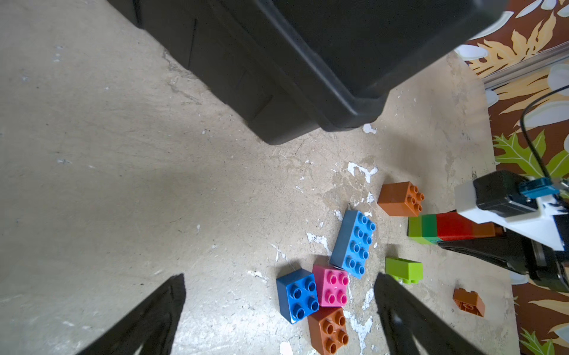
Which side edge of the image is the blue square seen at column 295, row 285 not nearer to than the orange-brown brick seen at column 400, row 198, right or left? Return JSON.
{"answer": "right"}
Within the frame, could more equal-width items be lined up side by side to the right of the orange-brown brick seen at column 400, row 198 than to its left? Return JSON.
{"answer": "no"}
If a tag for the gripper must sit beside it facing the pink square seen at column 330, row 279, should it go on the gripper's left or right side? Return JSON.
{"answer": "right"}
